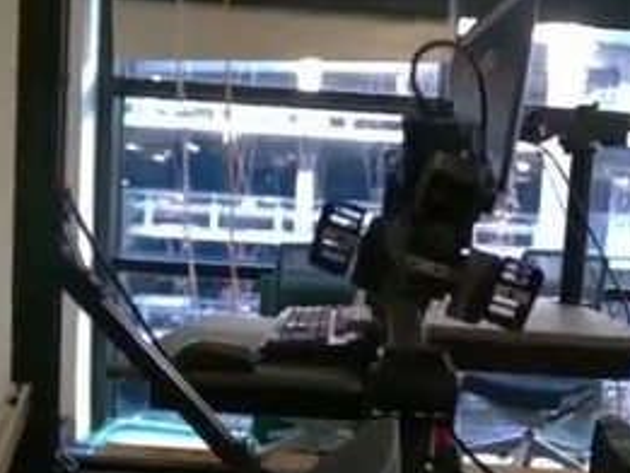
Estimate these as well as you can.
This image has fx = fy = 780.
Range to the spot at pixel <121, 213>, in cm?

~361.1 centimeters

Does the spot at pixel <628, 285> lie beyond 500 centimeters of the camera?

No

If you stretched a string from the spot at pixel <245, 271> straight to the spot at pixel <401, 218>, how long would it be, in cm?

~295.1 centimeters

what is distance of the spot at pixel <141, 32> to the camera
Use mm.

~3588 millimeters

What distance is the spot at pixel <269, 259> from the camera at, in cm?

~354.7 centimeters

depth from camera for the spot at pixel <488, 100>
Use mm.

~1354 millimeters

